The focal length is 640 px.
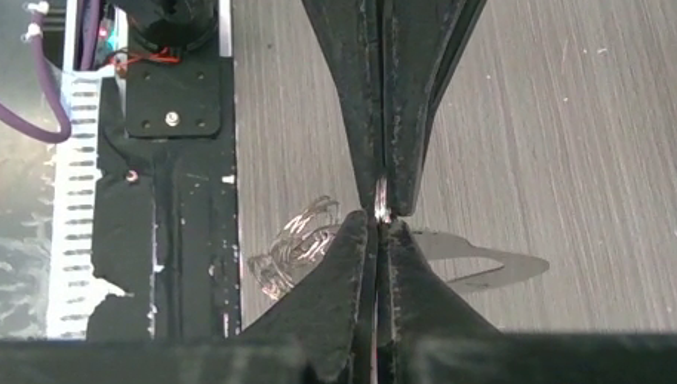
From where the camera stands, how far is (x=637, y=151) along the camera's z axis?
0.55 metres

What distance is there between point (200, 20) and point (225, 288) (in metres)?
0.20

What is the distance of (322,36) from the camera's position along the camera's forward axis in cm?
13.4

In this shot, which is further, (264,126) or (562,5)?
(562,5)

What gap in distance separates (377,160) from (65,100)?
0.41m

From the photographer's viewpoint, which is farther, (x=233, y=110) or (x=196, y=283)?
(x=233, y=110)

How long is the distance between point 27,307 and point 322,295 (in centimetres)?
42.1

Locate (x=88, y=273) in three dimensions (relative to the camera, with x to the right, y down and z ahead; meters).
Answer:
(-0.174, 0.056, 0.467)

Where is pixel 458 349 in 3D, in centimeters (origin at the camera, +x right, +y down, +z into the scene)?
(0.7, 0.8, 3.5)

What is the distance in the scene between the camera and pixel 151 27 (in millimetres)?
471

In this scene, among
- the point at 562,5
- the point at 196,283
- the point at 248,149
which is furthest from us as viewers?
the point at 562,5

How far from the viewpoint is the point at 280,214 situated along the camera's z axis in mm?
495

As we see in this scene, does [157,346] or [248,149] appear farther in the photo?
[248,149]

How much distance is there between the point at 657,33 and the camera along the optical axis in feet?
1.91

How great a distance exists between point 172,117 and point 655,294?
41.2 centimetres

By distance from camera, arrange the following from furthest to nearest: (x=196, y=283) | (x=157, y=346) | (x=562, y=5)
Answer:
(x=562, y=5) → (x=196, y=283) → (x=157, y=346)

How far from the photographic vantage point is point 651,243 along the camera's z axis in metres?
0.53

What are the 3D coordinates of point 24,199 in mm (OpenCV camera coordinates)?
(-222, 4, 475)

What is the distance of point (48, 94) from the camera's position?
19.18 inches

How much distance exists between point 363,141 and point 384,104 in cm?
1.1

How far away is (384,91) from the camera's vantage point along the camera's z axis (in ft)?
0.46

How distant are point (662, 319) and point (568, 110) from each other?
0.627 feet

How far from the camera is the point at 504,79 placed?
0.55m
